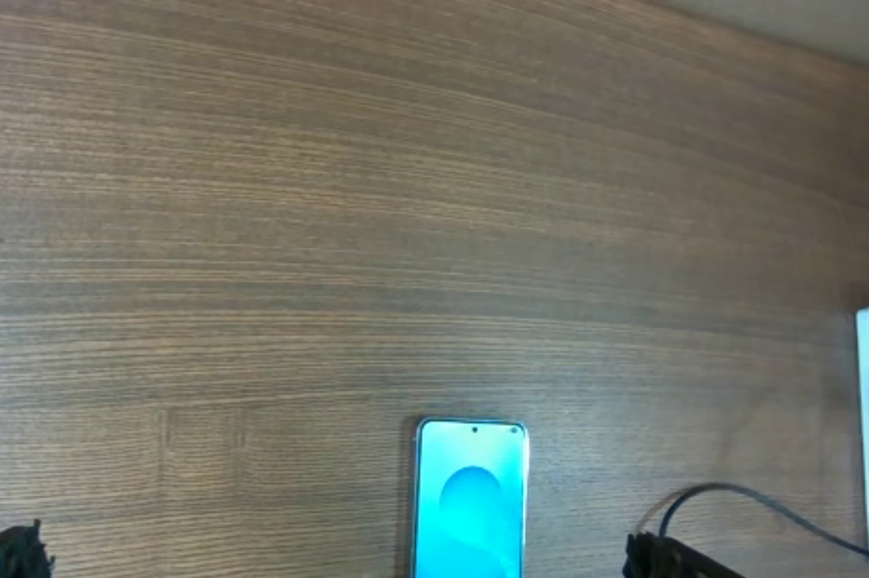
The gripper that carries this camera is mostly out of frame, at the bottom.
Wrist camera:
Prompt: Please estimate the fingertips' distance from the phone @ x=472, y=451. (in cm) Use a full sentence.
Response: The straight-line distance between the gripper tips and the phone is 26.0 centimetres.

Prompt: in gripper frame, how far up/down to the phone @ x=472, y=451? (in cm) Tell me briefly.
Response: It's 13.2 centimetres down.

